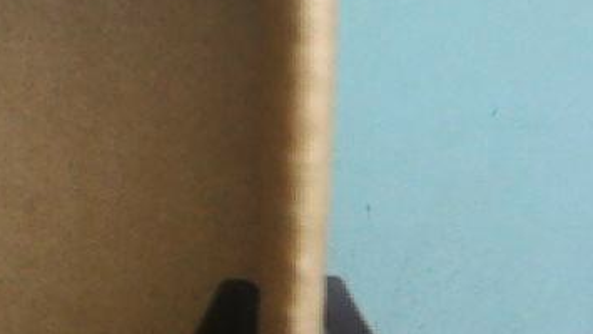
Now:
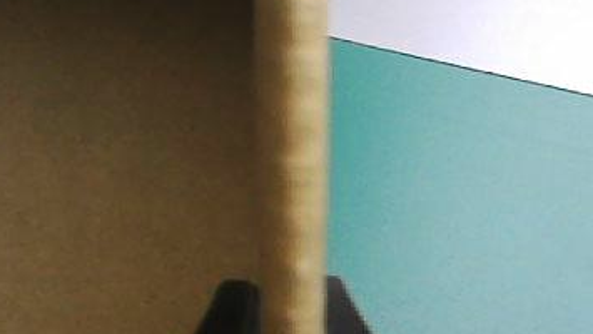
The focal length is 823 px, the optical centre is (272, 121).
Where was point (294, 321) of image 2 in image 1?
moved
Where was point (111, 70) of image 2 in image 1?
out of view
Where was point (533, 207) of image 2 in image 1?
out of view
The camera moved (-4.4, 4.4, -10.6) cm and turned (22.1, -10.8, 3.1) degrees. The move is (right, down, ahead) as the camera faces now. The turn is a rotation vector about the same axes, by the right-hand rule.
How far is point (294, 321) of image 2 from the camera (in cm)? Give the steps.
Match in image 1: it moved, so can't triangulate
Depth ≈ 7.6 cm
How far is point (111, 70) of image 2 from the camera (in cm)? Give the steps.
Match in image 1: out of view, so can't triangulate
Depth ≈ 19.5 cm
